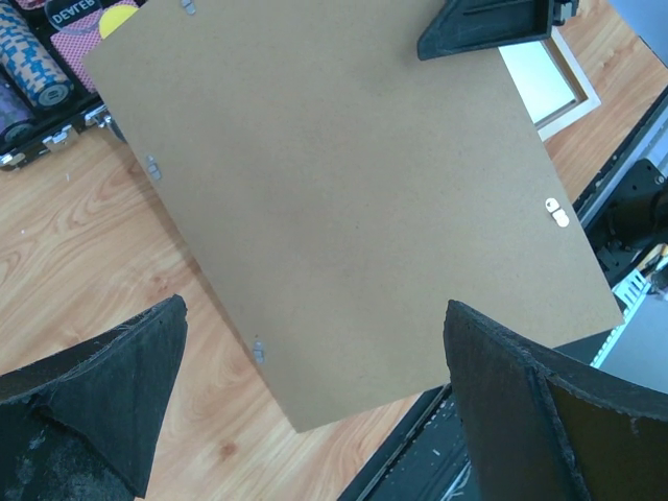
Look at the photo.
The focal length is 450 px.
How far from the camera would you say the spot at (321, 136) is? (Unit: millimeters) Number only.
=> 353
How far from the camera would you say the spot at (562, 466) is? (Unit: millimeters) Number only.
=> 79
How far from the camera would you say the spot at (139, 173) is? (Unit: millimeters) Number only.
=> 439
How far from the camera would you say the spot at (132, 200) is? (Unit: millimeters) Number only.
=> 433
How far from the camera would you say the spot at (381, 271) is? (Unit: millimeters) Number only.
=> 370
